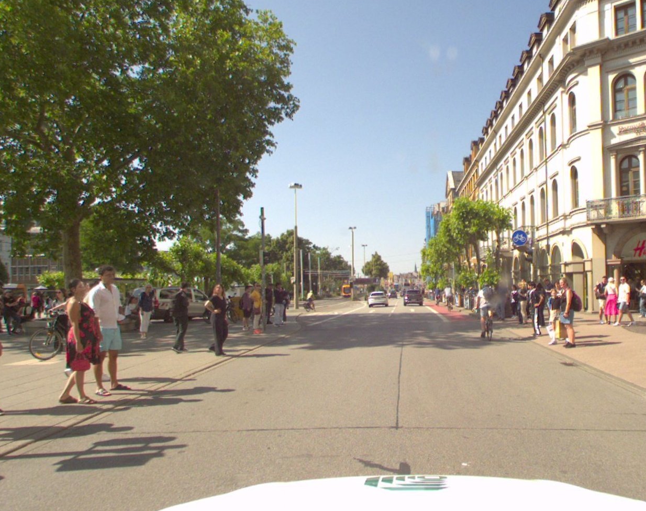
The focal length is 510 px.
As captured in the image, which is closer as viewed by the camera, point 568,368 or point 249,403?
point 249,403

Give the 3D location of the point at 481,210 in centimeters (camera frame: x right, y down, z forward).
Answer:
(950, -262, 2918)

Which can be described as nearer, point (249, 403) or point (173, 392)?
point (249, 403)

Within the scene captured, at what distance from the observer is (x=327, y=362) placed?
10.7 meters

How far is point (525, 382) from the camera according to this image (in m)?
7.89

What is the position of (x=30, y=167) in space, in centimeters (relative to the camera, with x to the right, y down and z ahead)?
(-999, -295, 1974)

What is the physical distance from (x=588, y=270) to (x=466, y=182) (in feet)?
142

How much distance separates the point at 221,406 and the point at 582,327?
13943mm

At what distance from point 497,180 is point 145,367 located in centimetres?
4168

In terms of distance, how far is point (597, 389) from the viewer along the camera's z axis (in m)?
7.18

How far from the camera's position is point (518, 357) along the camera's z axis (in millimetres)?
10855

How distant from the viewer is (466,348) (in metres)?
12.5

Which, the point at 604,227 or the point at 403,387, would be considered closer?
the point at 403,387

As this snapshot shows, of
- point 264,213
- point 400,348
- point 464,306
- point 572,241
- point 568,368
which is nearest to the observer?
point 568,368

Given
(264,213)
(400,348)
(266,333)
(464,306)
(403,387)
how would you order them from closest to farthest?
(403,387) < (400,348) < (266,333) < (264,213) < (464,306)

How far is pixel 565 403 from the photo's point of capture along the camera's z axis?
625 centimetres

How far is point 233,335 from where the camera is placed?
17985 mm

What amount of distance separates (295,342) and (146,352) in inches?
156

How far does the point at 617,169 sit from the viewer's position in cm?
2278

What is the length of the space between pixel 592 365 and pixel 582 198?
57.6 feet

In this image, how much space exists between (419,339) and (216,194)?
47.3ft

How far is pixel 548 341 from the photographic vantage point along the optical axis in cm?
1316

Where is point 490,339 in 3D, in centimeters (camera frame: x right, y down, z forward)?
(499, 245, 1427)
